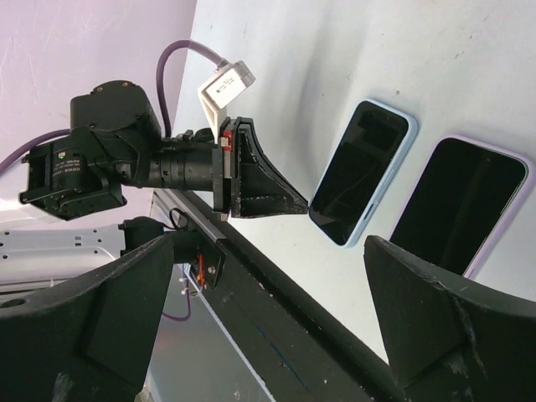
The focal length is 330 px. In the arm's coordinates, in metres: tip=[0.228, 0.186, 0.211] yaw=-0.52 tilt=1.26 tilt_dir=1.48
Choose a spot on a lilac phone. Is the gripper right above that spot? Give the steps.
Lilac phone: at (461, 205)
Going straight down, the gripper lands at: (454, 245)
Offset right in the image ≈ 0.009 m
Offset up in the image ≈ 0.031 m
Image right, in the arm's axes = (cos(yaw), sin(yaw)) = (cos(-0.52), sin(-0.52)) = (0.868, -0.497)
Image up, in the arm's axes = (-sin(yaw), cos(yaw)) = (0.497, 0.868)
Move = offset right × image right + offset up × image up = 0.009 × (0.868, -0.497) + 0.031 × (0.497, 0.868) = (0.023, 0.022) m
New position = tip + move = (0.228, 0.186) + (0.023, 0.022) = (0.251, 0.208) m
Distance to move = √(0.023² + 0.022²) = 0.032 m
Lined up (within 0.02 m)? 0.032 ≥ 0.02, so no
